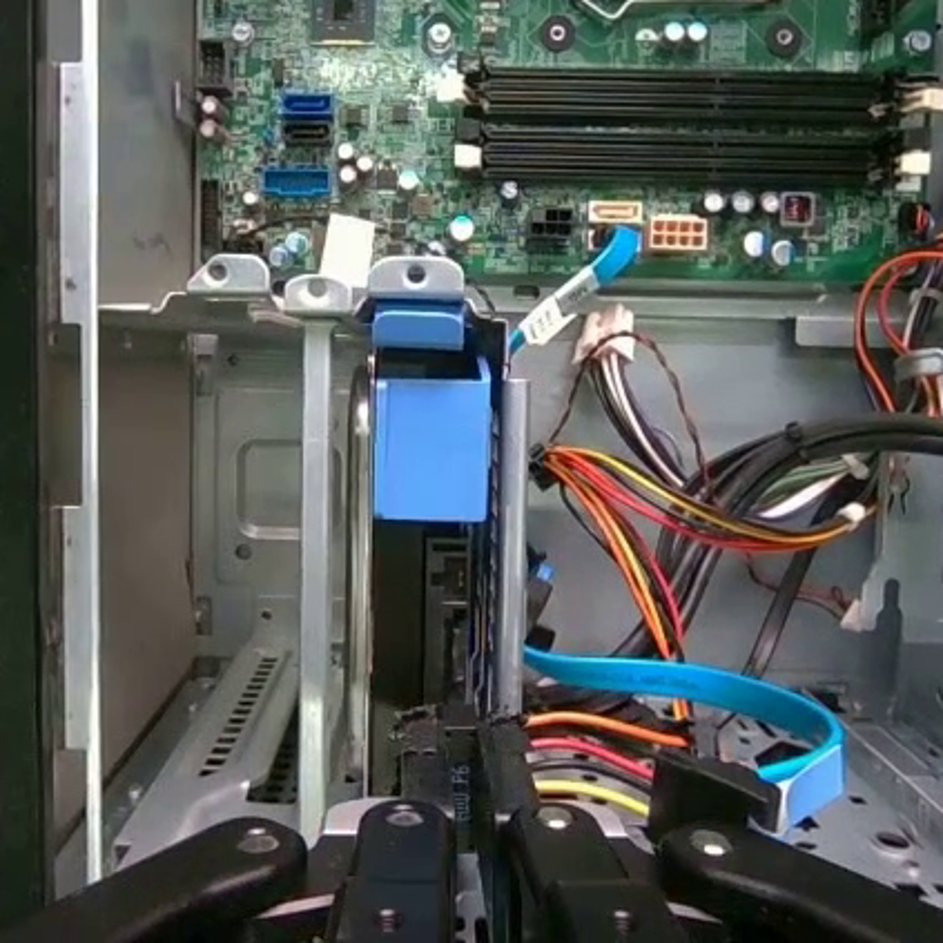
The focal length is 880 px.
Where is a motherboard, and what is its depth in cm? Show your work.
Location: (502, 67)
Edges: (199, 80), (932, 80)
Span in the image = 932 - 199 = 733 px
Real span ~ 24.0 cm
Distance = focal length * real span / span in the image = 880 * 24.0 / 733 = 28.8 cm
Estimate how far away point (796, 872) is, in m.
0.10
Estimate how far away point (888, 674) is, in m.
0.32
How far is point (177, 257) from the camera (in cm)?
28.9
